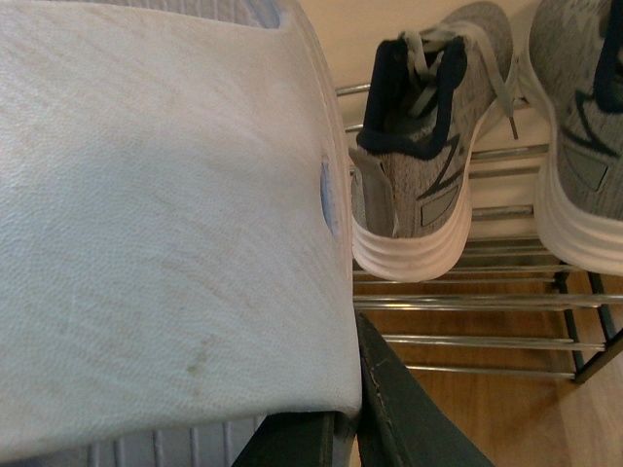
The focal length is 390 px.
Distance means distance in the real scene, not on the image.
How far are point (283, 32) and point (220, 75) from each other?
25 mm

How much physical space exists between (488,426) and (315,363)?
65.2 centimetres

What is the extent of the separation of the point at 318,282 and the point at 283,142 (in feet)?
0.09

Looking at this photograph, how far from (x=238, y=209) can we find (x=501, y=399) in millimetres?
677

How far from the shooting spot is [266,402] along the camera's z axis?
59mm

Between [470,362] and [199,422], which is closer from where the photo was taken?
[199,422]

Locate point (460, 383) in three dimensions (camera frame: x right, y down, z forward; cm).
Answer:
(24.7, 24.1, 63.8)

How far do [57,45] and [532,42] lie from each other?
29.7 cm

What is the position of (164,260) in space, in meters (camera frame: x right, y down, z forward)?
(-0.022, 0.003, 0.058)

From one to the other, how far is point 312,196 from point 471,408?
0.66 meters

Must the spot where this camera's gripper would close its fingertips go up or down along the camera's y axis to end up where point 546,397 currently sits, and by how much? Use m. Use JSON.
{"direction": "down", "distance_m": 0.222}

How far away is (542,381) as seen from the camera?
1.972 ft

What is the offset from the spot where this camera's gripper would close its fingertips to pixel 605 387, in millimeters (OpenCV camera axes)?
(431, 201, 472)

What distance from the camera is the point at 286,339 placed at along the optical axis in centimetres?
6.3

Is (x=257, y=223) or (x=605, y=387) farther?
(x=605, y=387)

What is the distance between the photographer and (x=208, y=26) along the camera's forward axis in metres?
0.07

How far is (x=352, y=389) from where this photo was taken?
0.07 meters

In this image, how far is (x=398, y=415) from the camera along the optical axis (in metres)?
0.06

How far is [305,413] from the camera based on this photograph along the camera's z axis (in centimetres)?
6.2

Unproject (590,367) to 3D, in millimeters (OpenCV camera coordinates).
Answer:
(427, 198, 589)

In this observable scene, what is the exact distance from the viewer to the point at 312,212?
73mm

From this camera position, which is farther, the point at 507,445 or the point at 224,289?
the point at 507,445

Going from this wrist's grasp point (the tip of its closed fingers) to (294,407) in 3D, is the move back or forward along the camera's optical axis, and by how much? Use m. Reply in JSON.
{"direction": "back", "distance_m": 0.039}

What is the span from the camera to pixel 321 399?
63mm

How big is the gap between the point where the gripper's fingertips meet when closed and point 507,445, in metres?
0.62
